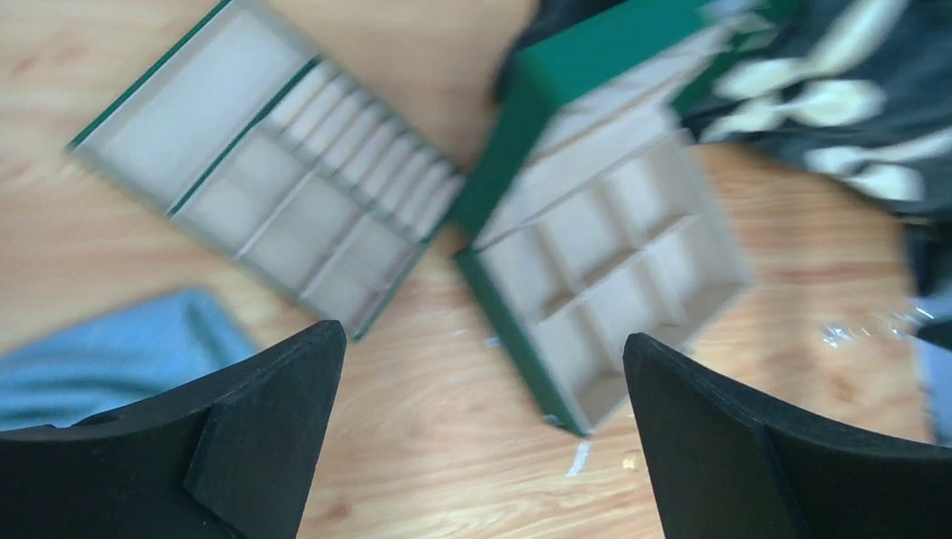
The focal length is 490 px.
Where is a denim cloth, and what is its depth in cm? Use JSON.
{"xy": [140, 350], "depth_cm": 28.6}
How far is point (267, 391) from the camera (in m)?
0.097
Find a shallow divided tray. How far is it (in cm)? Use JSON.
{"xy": [246, 137], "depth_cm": 35.3}
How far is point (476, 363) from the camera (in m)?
0.410
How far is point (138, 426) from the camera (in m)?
0.067
